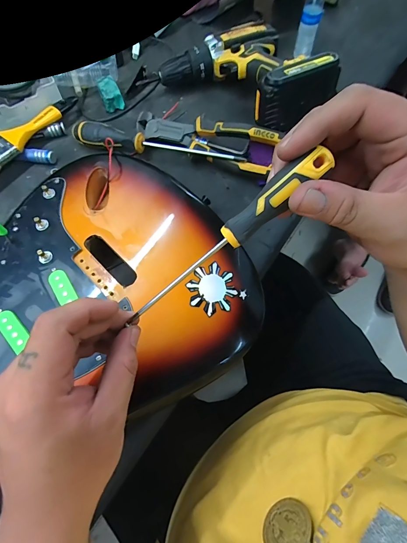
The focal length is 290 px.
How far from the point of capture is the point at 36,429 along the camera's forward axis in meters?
0.153

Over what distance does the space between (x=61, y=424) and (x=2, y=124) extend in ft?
1.490

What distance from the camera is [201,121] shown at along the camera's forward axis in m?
0.402

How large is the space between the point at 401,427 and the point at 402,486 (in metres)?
0.076

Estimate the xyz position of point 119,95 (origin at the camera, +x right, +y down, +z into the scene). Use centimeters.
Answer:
(-13.2, -27.6, 45.8)

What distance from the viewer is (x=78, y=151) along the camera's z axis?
1.442 feet

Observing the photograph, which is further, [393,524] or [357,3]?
[357,3]

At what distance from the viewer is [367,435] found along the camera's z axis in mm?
269

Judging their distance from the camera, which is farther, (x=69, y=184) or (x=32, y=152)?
(x=32, y=152)

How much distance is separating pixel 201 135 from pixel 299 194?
298 mm

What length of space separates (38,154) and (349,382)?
59.0 centimetres

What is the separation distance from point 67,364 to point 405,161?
22.4 centimetres

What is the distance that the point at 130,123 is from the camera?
457mm

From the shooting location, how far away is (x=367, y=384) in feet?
1.522

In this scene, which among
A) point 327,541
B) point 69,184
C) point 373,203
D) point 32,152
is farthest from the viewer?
point 32,152

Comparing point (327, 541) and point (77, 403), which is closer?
point (77, 403)

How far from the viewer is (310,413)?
0.330m

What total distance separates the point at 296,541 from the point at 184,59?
58.5cm

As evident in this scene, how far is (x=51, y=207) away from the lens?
0.341 m

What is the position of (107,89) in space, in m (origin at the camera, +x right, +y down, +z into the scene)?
(-0.149, -0.282, 0.453)

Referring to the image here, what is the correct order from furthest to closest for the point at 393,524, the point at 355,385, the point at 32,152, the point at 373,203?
the point at 355,385
the point at 32,152
the point at 393,524
the point at 373,203

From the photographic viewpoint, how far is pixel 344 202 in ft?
0.540

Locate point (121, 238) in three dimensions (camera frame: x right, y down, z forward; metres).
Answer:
(-0.092, -0.036, 0.326)
